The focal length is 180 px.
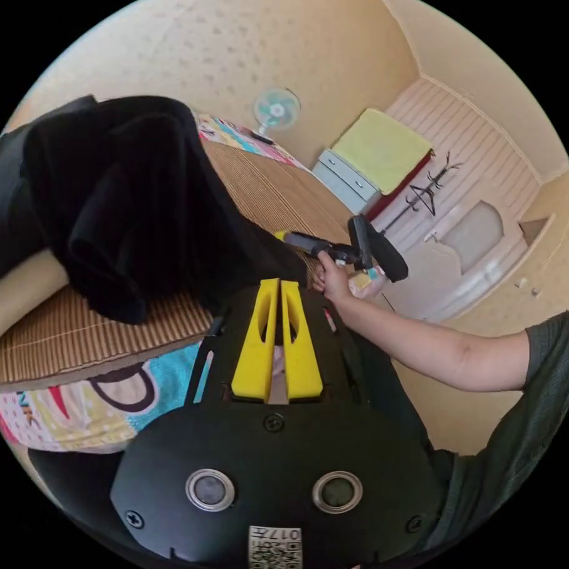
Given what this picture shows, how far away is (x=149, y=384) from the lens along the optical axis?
0.709 feet

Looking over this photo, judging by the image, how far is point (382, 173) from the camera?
212.7cm

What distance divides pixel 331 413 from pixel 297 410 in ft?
0.039

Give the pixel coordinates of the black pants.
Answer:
(135, 191)

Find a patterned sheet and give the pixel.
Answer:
(72, 404)

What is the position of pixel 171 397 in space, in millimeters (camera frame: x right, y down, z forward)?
(-199, 199, 235)

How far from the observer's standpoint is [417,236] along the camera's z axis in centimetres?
239.1

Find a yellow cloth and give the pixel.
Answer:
(379,146)

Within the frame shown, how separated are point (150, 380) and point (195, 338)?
11.6 cm

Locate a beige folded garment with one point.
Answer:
[16,288]

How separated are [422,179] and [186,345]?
3443 millimetres

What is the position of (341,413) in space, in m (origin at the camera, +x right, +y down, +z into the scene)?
(0.019, 0.043, 0.048)

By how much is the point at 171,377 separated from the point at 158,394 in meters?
0.041

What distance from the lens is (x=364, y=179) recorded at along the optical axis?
2.211m

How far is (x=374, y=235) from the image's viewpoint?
3.758ft

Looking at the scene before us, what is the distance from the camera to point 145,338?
0.793 feet

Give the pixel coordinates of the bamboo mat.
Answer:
(92,335)

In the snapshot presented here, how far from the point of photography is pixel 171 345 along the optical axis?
0.266m

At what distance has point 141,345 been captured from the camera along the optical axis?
23.2cm
